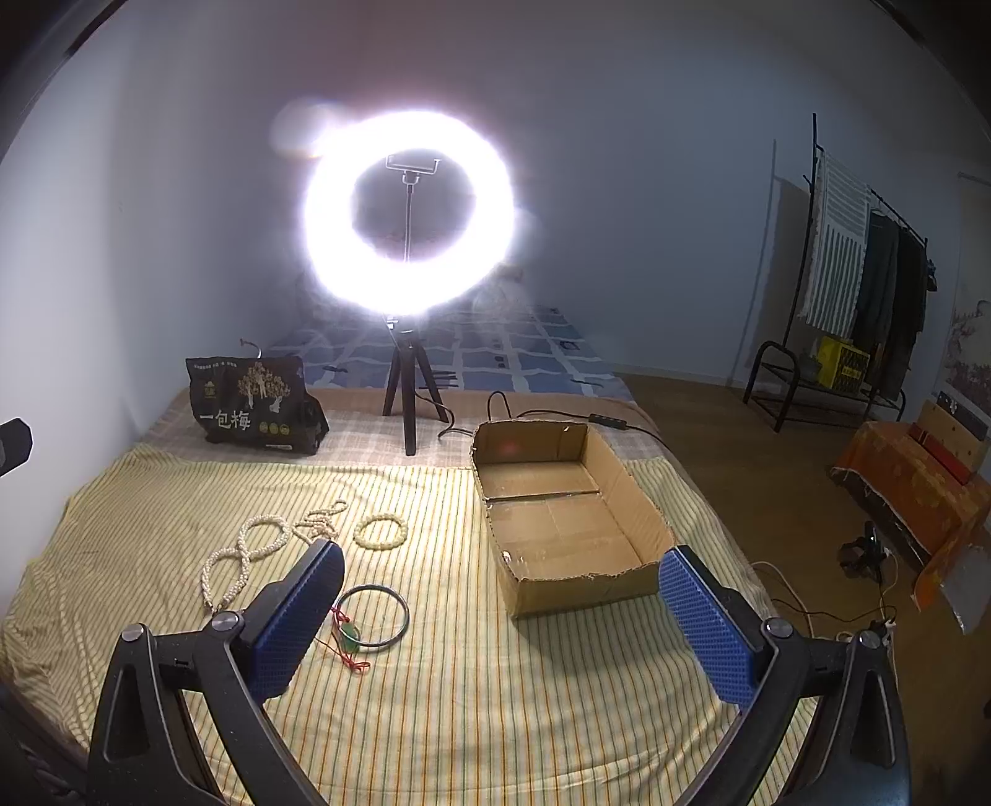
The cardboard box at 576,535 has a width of 18 cm.
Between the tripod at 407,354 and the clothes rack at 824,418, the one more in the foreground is the tripod.
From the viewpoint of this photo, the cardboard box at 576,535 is 41 cm away.
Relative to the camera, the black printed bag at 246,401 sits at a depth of 48 cm.
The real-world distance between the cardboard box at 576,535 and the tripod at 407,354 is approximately 34 cm.
